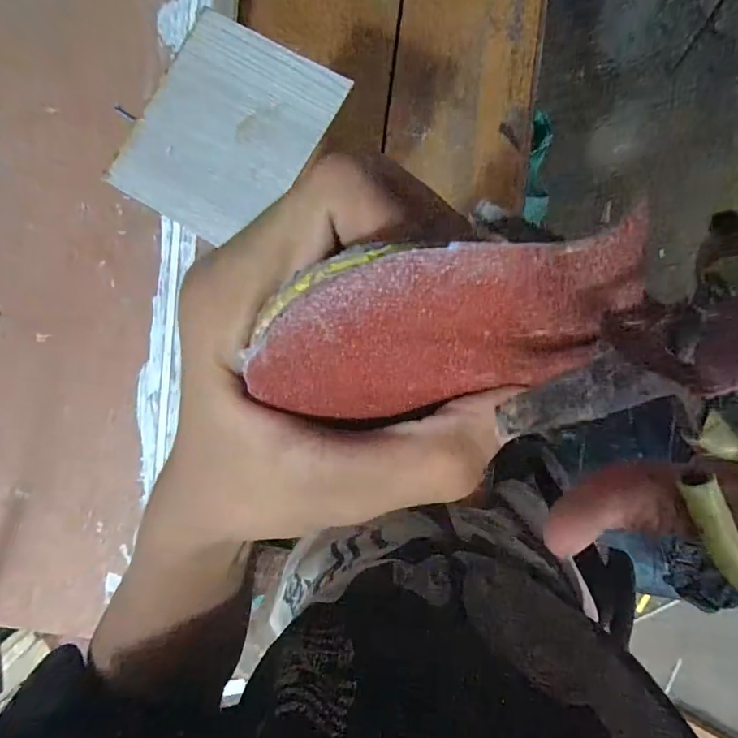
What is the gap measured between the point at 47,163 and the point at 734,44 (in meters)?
1.653

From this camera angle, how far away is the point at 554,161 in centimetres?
143.8

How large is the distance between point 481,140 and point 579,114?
108.2cm

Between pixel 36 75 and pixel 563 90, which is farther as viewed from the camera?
pixel 563 90

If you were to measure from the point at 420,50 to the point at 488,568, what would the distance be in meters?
0.568

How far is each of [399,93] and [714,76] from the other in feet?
4.258

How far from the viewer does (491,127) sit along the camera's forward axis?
0.527 meters

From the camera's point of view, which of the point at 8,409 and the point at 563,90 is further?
the point at 563,90

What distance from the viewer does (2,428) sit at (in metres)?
0.497

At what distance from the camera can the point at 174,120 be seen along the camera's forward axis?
1.108ft

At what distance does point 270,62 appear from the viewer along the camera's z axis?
0.335 m

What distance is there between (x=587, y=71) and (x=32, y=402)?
1.552 m

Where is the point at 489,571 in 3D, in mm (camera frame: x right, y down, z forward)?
(85, 142, 320)

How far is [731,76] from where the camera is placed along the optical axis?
1.281 metres

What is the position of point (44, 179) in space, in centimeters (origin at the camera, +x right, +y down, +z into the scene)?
(-37.4, -21.8, 54.2)

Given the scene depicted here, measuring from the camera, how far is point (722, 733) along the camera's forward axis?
108.3cm

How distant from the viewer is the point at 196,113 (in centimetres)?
33.7

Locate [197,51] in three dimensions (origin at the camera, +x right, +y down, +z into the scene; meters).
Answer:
(-0.124, -0.231, 0.342)

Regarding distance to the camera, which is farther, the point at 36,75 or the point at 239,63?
the point at 36,75

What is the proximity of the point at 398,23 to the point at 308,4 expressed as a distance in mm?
118

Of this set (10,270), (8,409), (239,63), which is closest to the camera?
(239,63)

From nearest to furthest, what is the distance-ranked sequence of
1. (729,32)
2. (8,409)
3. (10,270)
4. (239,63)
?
1. (239,63)
2. (8,409)
3. (10,270)
4. (729,32)

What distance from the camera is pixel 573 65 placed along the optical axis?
4.314 feet
